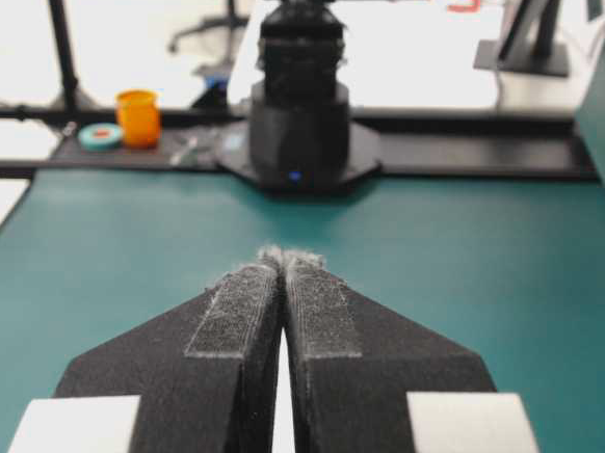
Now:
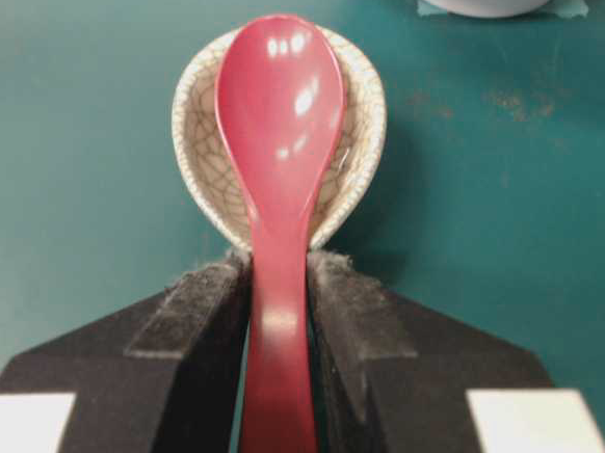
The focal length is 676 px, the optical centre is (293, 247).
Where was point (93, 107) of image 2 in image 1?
out of view
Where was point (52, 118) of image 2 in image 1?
out of view
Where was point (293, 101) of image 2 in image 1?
out of view
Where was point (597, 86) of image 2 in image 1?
out of view
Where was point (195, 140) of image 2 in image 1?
out of view
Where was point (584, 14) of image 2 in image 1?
out of view
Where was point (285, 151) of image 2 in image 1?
out of view
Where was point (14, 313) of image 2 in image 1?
out of view
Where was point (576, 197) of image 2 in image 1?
out of view
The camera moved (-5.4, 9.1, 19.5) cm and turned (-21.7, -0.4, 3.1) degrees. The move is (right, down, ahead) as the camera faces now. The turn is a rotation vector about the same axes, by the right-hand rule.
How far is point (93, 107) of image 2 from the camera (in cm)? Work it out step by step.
Match in image 1: out of view, so can't triangulate
Estimated depth ≈ 24.3 cm
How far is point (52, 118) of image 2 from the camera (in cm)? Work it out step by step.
Match in image 1: out of view, so can't triangulate
Estimated depth ≈ 24.1 cm
